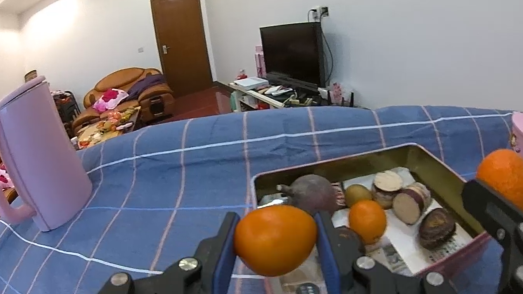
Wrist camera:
<question>If this picture were rotated 180 degrees, would the small smooth orange fruit near (x=366, y=218) end up to the right or left of the large orange near (x=273, y=239)?
(A) left
(B) right</question>
<answer>(A) left</answer>
<question>Leaving out the nearer of the small smooth orange fruit near (x=366, y=218) and the large orange near (x=273, y=239) to the camera, is the large orange near (x=273, y=239) the one left?
(A) yes
(B) no</question>
<answer>(B) no</answer>
<question>Suppose a bug flipped the camera feed horizontally. Would the large orange near (x=273, y=239) then show up to the left or right of the small smooth orange fruit near (x=366, y=218)?
(A) left
(B) right</question>
<answer>(B) right</answer>
